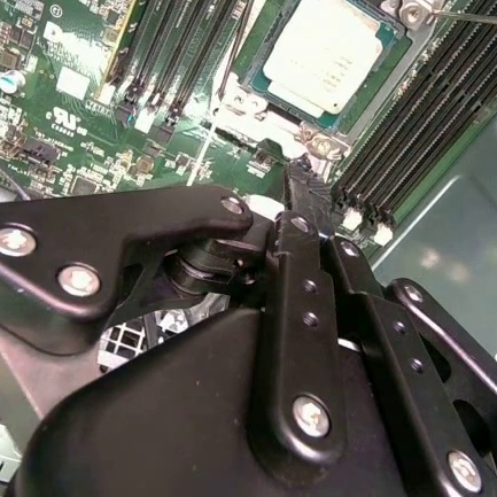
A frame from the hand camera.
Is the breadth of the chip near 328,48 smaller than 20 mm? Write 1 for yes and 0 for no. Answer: 0
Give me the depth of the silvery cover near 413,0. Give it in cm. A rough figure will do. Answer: Around 19 cm.
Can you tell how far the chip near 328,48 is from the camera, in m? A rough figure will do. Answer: Around 0.20 m.
